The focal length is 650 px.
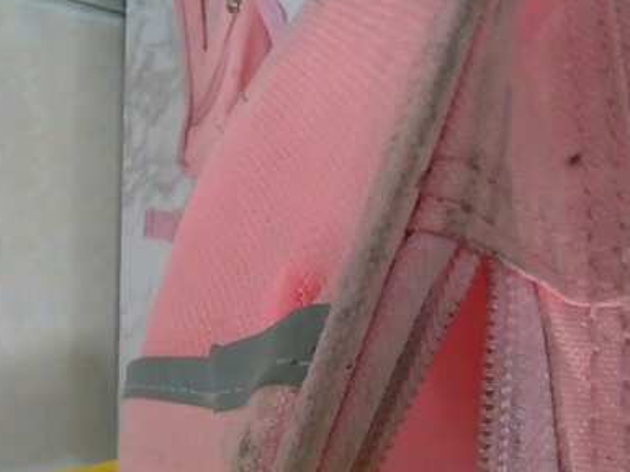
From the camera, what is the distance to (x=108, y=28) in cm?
72.1

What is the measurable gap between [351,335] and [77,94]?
696 millimetres

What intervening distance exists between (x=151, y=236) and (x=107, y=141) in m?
0.20

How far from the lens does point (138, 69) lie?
0.62 meters

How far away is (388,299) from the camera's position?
74 millimetres

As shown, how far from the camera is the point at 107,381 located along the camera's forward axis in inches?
26.99

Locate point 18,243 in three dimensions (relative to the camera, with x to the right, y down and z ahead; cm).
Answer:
(-30.6, 0.7, 64.0)

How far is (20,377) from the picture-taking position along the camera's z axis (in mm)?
628

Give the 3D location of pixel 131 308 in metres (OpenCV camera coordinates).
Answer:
(-0.176, 0.070, 0.601)

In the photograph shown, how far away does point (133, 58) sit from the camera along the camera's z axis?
0.63 m

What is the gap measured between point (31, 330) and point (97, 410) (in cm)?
11.5

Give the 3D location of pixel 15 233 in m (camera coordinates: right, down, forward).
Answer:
(-0.309, -0.003, 0.638)

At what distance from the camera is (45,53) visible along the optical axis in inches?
26.49

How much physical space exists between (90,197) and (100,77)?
0.14 metres

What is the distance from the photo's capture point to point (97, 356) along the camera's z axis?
2.236ft

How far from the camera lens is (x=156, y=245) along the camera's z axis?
0.56 meters

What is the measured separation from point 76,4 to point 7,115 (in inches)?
5.90
